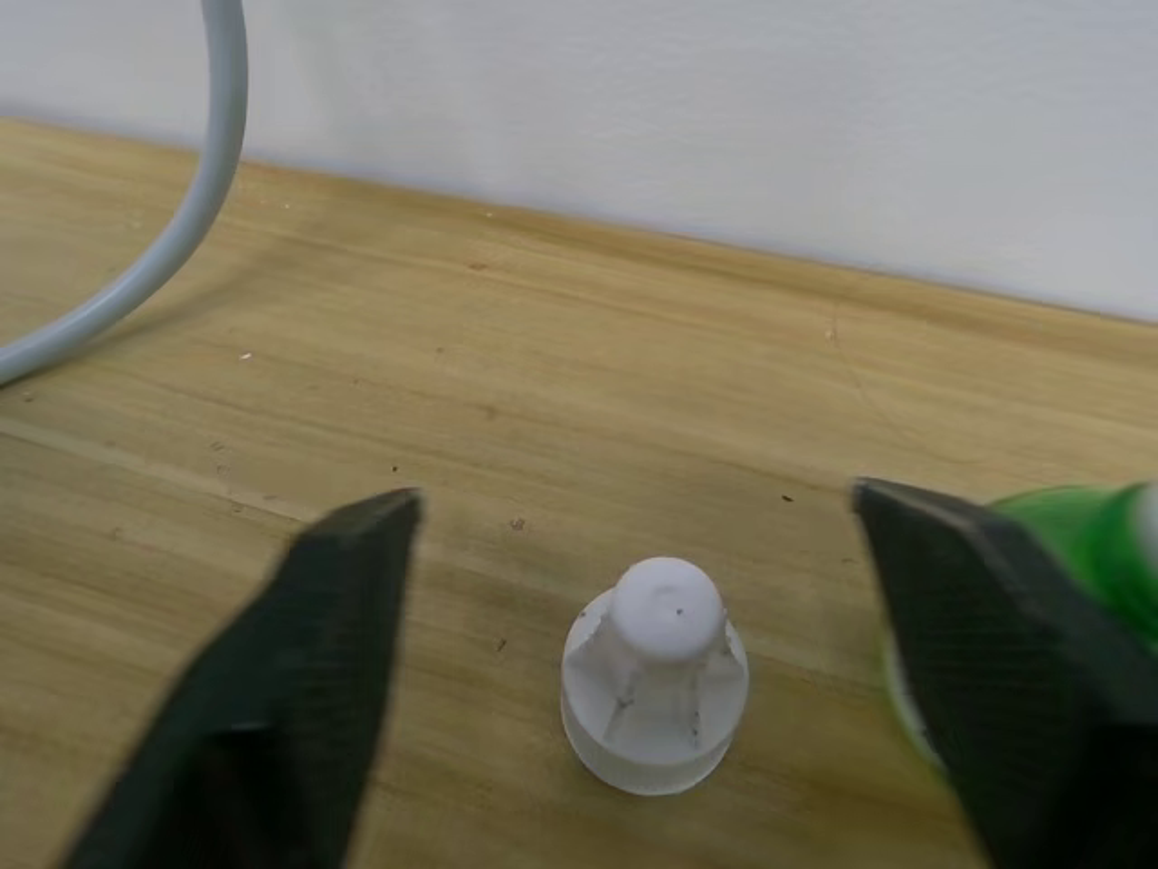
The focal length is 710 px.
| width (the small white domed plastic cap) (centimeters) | 2.6 |
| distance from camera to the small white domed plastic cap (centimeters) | 9.0 |
